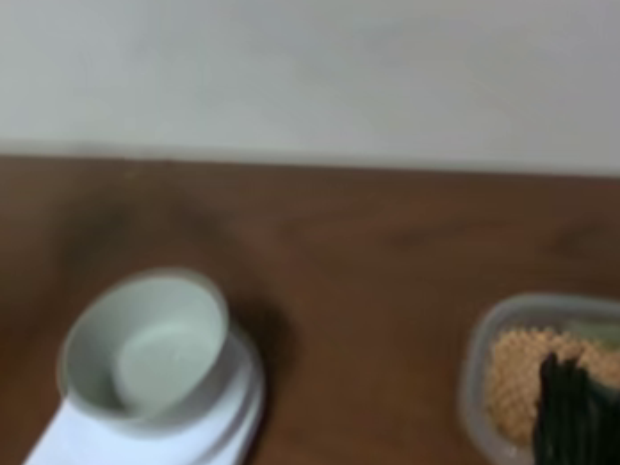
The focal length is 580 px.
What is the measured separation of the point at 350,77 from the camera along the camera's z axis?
1.843 feet

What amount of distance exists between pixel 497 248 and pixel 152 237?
13.09 inches

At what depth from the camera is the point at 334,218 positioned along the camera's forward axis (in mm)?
570

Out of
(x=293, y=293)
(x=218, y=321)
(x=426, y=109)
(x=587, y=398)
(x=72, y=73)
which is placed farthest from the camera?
(x=72, y=73)

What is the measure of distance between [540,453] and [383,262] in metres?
0.424

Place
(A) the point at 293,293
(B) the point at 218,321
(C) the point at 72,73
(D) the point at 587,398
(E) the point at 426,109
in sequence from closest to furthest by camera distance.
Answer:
(D) the point at 587,398, (B) the point at 218,321, (A) the point at 293,293, (E) the point at 426,109, (C) the point at 72,73

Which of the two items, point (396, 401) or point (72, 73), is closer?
point (396, 401)

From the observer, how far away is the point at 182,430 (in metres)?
0.378

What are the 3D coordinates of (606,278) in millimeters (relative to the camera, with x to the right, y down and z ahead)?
(222, 35, 469)

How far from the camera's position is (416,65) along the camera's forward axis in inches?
21.14

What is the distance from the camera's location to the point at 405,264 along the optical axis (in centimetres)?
51.1

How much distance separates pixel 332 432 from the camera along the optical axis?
0.407 m

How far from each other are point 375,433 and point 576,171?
319mm

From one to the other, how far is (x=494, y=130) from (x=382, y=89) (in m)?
0.111

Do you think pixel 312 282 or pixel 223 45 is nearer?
pixel 312 282

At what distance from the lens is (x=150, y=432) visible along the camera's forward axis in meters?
0.368

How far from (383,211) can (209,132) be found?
0.743ft

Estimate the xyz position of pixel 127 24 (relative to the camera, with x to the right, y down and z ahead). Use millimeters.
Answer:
(-191, -219, 582)

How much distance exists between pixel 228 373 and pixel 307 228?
0.665 ft

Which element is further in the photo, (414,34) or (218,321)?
(414,34)

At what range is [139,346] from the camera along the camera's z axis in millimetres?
435

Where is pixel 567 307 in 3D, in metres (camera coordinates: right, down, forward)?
(0.155, 0.046, 0.376)

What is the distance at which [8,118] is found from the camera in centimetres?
73.9
